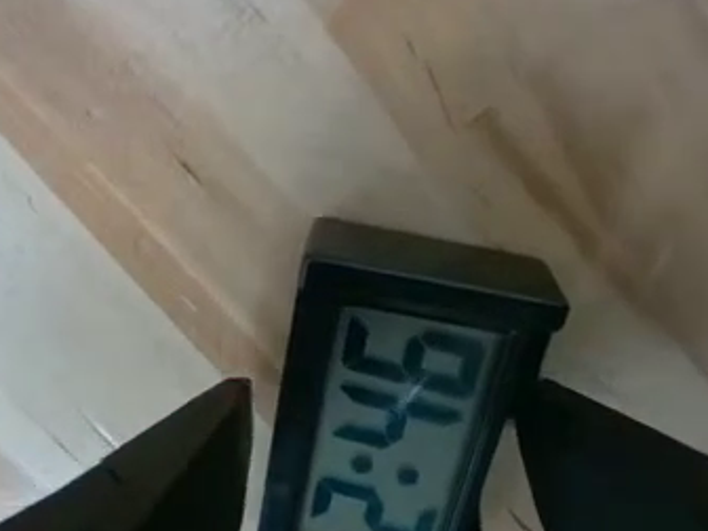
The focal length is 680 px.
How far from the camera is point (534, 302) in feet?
0.28

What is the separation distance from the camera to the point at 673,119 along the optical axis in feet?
0.29

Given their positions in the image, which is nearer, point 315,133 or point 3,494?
point 315,133

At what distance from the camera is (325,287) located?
86 millimetres

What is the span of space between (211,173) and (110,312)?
2.8cm

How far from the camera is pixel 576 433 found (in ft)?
0.29

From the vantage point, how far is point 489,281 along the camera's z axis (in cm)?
8.6

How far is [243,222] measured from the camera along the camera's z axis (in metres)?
0.10

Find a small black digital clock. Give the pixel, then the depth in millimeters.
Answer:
[411, 433], 94 millimeters

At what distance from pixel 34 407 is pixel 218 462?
45 mm

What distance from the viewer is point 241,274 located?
0.10m

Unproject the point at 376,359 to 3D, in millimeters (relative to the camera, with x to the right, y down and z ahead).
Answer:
(3, 12, 91)

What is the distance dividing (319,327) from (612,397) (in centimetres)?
4.8

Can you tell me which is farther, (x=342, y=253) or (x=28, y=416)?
(x=28, y=416)

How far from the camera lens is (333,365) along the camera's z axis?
91mm

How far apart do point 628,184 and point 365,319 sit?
3.9cm

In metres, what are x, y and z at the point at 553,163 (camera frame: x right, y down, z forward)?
(0.026, -0.013, 0.091)
